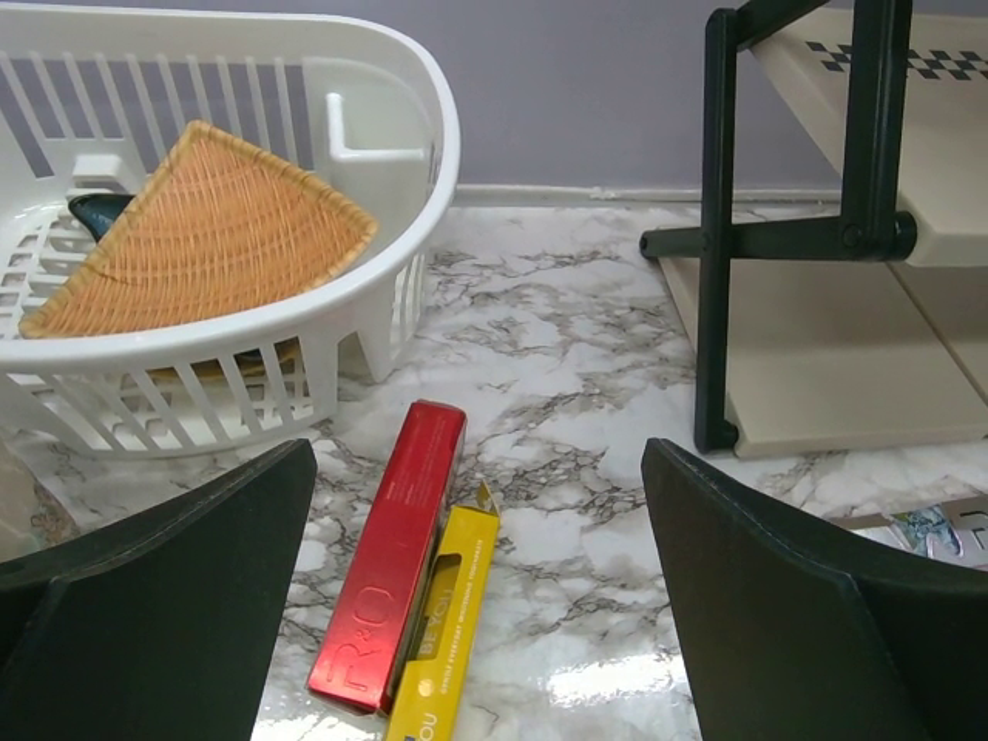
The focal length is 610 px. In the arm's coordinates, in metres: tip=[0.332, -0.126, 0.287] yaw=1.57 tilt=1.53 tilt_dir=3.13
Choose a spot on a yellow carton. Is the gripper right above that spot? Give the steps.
Yellow carton: at (423, 713)
Where the gripper would land: (437, 664)
Offset right in the image ≈ -0.006 m
Offset up in the image ≈ -0.024 m
Image right, in the arm's axes = (cos(yaw), sin(yaw)) = (cos(1.57), sin(1.57)) = (0.001, 1.000)
Image up, in the arm's axes = (-sin(yaw), cos(yaw)) = (-1.000, 0.001)
Move = offset right · image right + offset up · image up = -0.006 · (0.001, 1.000) + (-0.024) · (-1.000, 0.001) = (0.024, -0.006) m
Target = tip + move = (0.332, -0.126) + (0.024, -0.006) = (0.356, -0.132) m
Length of the move = √(0.024² + (-0.006)²) = 0.025 m
Lined up (within 0.02 m)? 0.025 ≥ 0.02, so no
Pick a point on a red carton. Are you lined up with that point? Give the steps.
Red carton: at (372, 625)
Where the gripper would land: (437, 664)
Offset right in the image ≈ -0.037 m
Offset up in the image ≈ 0.017 m
Image right, in the arm's axes = (cos(yaw), sin(yaw)) = (cos(1.57), sin(1.57)) = (0.001, 1.000)
Image up, in the arm's axes = (-sin(yaw), cos(yaw)) = (-1.000, 0.001)
Move = offset right · image right + offset up · image up = -0.037 · (0.001, 1.000) + 0.017 · (-1.000, 0.001) = (-0.017, -0.037) m
Target = tip + move = (0.332, -0.126) + (-0.017, -0.037) = (0.315, -0.163) m
Length of the move = √((-0.017)² + (-0.037)²) = 0.041 m
Lined up (within 0.02 m)? 0.041 ≥ 0.02, so no
